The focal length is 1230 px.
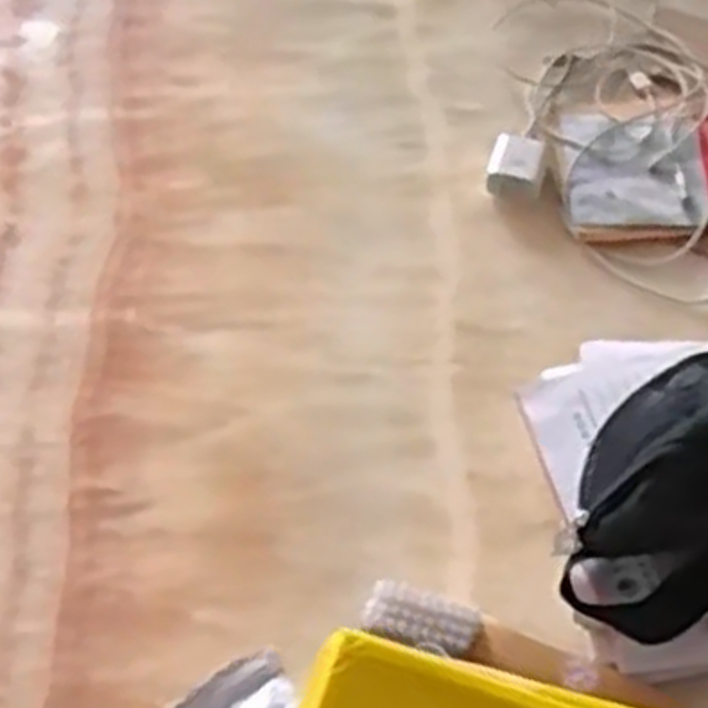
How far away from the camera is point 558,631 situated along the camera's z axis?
0.77 meters

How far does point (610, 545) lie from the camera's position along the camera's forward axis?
28.08 inches

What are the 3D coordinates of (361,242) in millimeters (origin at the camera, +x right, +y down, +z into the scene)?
(6, -86, 950)

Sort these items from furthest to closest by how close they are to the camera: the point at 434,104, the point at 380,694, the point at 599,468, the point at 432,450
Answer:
the point at 434,104
the point at 432,450
the point at 599,468
the point at 380,694

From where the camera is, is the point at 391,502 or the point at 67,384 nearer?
the point at 391,502

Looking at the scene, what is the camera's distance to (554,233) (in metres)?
0.94

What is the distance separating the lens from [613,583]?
731 mm

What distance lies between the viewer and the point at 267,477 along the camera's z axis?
832mm

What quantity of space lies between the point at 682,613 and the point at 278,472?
0.28 metres

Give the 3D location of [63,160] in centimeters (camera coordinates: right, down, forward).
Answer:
(-23.4, -15.6, 101.2)

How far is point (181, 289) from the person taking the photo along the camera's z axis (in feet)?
3.06

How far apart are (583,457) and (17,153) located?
21.01 inches

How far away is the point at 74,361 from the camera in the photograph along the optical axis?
90.5 cm

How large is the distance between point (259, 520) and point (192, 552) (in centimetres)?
4.8

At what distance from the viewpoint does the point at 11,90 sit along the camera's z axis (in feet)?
3.45

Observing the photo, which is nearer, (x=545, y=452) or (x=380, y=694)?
(x=380, y=694)

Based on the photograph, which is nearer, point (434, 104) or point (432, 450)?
point (432, 450)

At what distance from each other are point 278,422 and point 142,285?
168 mm

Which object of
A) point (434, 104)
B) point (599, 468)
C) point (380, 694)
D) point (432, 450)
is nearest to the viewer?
point (380, 694)

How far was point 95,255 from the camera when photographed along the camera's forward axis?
3.129 feet

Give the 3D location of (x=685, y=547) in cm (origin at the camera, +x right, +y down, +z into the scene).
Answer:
(19.8, 11.6, 72.0)

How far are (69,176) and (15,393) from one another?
7.87 inches

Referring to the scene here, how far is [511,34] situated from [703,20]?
170mm
